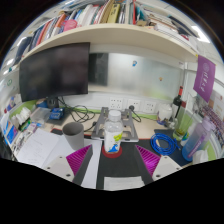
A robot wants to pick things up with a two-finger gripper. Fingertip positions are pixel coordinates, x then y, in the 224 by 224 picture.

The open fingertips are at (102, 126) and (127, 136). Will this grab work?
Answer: No

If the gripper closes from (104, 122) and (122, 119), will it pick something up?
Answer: Yes

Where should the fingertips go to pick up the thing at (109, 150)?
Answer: [[103, 123], [124, 120]]

